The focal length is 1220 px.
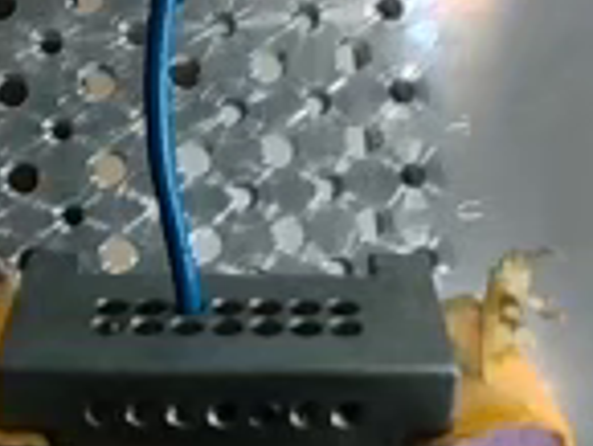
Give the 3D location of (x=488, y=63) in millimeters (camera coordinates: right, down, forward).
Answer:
(45, -38, 294)

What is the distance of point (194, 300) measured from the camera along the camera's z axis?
0.12 meters

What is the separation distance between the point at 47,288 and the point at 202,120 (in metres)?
0.16

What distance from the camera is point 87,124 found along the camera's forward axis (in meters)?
0.28

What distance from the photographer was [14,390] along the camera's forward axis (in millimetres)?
115

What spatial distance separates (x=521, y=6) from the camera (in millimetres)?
296

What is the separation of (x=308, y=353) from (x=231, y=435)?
0.036 feet

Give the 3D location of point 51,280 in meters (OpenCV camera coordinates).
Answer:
(-0.026, 0.006, 0.127)

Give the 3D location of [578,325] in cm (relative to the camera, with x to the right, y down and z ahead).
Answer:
(6.6, 2.4, 29.4)

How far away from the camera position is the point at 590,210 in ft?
0.97

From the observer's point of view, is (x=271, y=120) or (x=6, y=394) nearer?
(x=6, y=394)

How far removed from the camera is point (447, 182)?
29.1 cm

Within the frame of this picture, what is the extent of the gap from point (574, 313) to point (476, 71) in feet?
0.20

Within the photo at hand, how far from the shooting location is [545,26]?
0.30 metres

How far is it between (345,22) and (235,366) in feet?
0.61

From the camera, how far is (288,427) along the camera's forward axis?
11.5cm

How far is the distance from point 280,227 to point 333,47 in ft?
0.14

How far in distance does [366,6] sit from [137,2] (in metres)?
0.05

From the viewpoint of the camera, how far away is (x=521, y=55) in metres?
0.30
